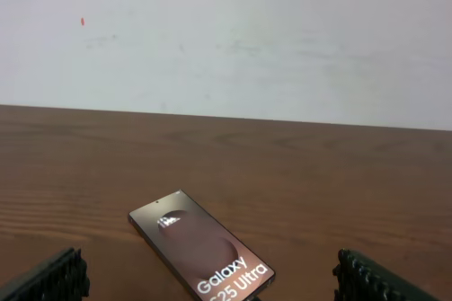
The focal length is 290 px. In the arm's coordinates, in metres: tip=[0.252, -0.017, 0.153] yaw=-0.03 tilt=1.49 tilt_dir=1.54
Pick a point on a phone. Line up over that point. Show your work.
Phone: pixel (222, 273)
Going straight down, the gripper lands: below the image
Gap right in the image ≈ 0.018 m
Gap up in the image ≈ 0.121 m
Image right, in the arm's axes = (cos(yaw), sin(yaw)) = (cos(-0.03), sin(-0.03)) = (1.000, -0.030)
Image up, in the arm's axes = (-sin(yaw), cos(yaw)) = (0.030, 1.000)
Move = gap right × image right + gap up × image up = 0.018 × (1.000, -0.030) + 0.121 × (0.030, 1.000) = (0.022, 0.120) m
Target = tip + move = (0.252, -0.017) + (0.022, 0.120) = (0.274, 0.103) m
Length of the move = √(0.022² + 0.120²) = 0.122 m
Lined up before the move (within 0.02 m)? 0.122 ≥ 0.02, so no
